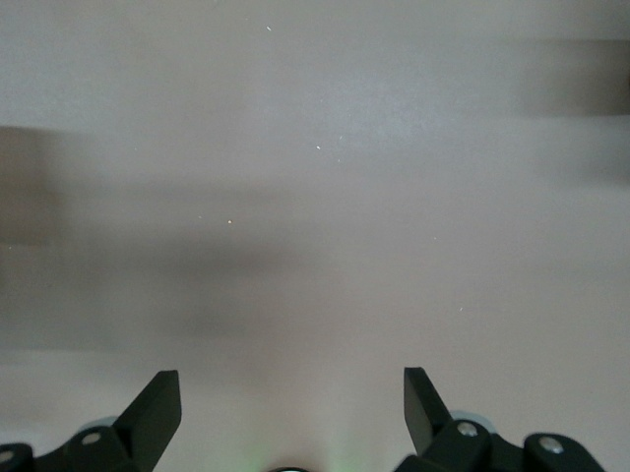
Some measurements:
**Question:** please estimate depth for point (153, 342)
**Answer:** about 622 mm

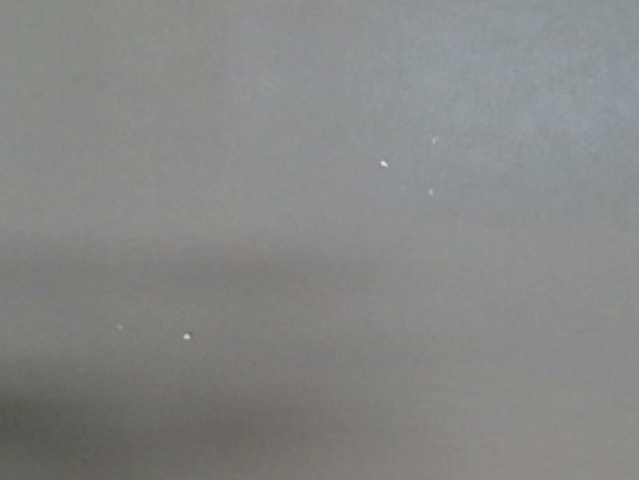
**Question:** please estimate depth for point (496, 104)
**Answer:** about 551 mm

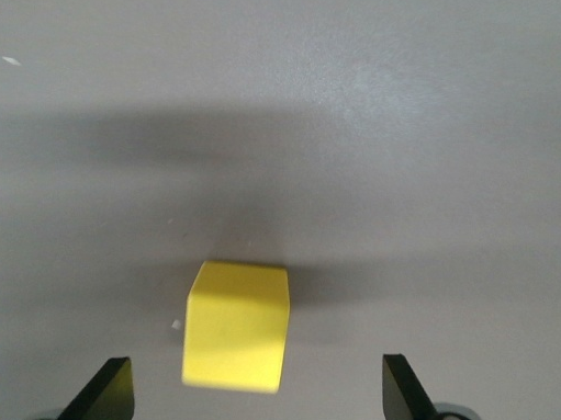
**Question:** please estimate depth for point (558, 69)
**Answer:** about 232 mm

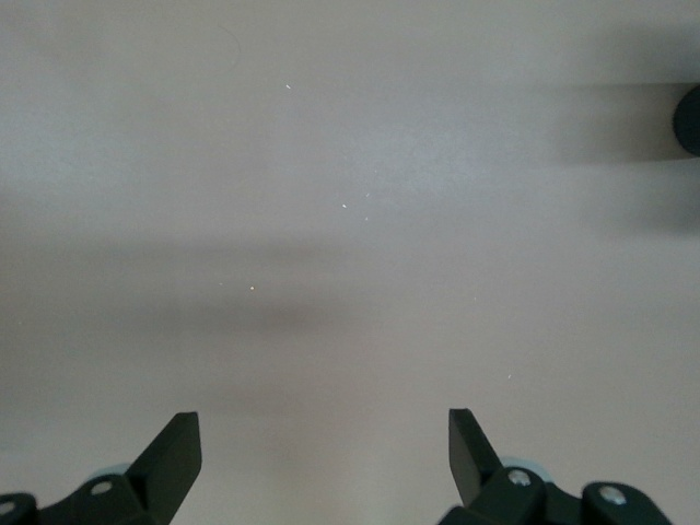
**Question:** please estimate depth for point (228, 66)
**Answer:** about 547 mm

